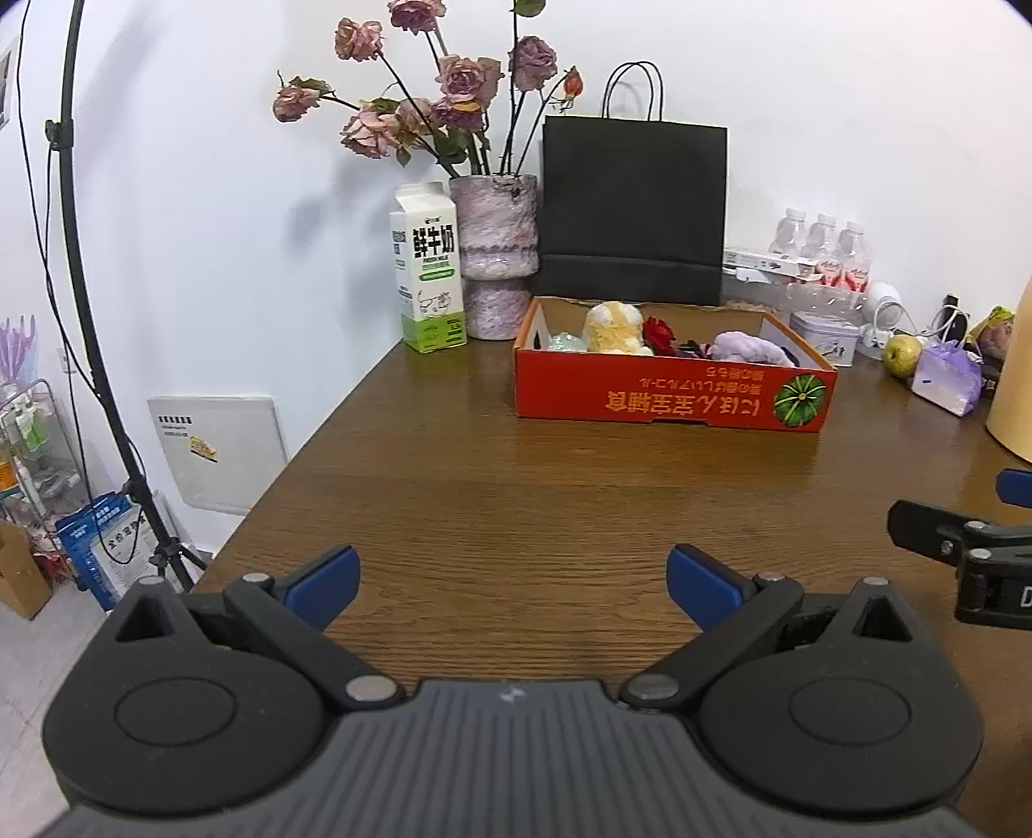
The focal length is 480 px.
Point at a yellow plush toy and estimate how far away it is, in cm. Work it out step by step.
Pixel: (613, 329)
Opposite edges: (583, 326), (642, 329)
Apparent size = sqrt((642 - 583)^2 + (329 - 326)^2) = 59 px
Physical size ≈ 6.1 cm
Distance = focal length * physical size / apparent size = 480 * 6.1 / 59 = 49.6 cm
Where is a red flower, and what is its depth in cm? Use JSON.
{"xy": [660, 332], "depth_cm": 48.1}
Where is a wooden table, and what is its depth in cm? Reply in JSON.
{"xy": [516, 503], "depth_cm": 35.0}
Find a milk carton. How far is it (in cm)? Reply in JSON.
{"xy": [427, 271], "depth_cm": 60.0}
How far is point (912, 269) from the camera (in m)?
0.623
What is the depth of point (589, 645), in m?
0.236
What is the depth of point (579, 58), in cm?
56.7
